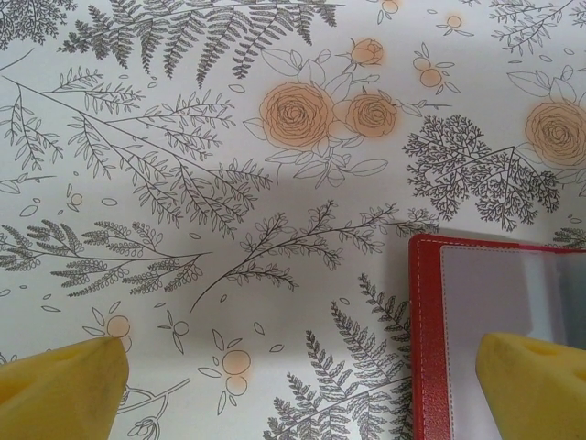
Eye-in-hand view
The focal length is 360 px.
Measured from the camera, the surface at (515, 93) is 20 centimetres away.
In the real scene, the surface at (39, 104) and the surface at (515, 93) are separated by 26 centimetres, point to point.
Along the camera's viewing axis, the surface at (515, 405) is 8 centimetres out.
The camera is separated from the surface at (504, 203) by 19 centimetres.
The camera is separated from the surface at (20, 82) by 19 centimetres.
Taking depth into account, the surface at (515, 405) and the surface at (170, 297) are 14 centimetres apart.
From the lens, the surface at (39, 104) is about 19 centimetres away.
